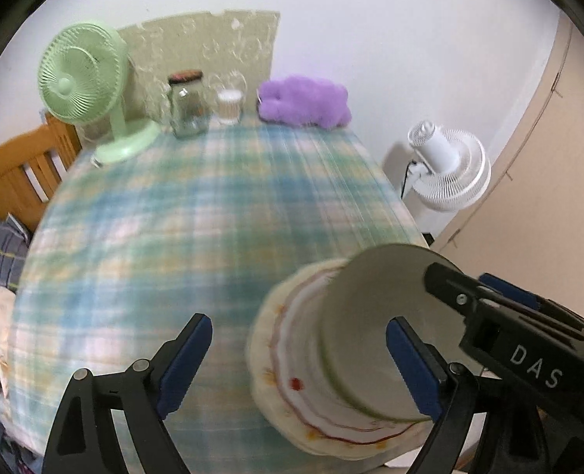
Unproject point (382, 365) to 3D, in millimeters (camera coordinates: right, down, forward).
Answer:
(59, 83, 131)

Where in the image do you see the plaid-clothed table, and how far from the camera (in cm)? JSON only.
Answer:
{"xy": [186, 220], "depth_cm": 31.6}

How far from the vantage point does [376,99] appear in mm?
588

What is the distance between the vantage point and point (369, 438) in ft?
0.456

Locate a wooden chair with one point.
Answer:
(19,173)

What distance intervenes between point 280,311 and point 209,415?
0.131 meters

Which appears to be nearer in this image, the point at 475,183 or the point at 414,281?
the point at 414,281

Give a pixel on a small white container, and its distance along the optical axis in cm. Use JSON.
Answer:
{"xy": [230, 105], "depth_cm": 46.2}

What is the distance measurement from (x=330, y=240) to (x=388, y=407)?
9.66 inches

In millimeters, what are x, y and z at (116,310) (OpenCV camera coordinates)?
(-211, 84, 220)

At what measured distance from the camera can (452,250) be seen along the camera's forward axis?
44.84 inches

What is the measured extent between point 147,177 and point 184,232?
0.165m

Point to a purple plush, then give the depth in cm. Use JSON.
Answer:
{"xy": [305, 101], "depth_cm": 48.6}

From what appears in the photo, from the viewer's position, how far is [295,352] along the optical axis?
18.7cm

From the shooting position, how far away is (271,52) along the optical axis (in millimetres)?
443

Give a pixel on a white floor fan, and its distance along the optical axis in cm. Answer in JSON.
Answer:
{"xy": [447, 166], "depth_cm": 56.2}

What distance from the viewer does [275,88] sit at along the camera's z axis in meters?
0.484

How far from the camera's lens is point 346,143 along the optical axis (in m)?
0.512

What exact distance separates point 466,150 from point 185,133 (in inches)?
29.51

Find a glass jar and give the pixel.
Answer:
[186, 103]

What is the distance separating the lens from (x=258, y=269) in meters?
0.286

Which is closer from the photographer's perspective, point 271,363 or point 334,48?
point 271,363
